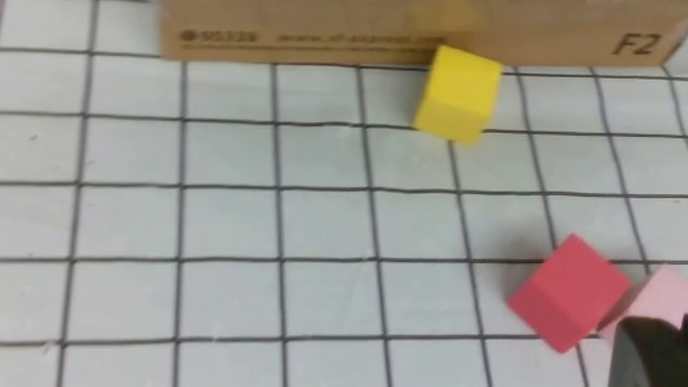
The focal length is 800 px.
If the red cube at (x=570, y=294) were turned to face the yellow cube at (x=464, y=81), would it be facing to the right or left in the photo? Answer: left
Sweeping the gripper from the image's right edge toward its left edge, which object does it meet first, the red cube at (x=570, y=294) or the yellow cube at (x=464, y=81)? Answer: the red cube
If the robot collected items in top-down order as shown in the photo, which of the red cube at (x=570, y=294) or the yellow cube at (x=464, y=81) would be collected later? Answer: the red cube
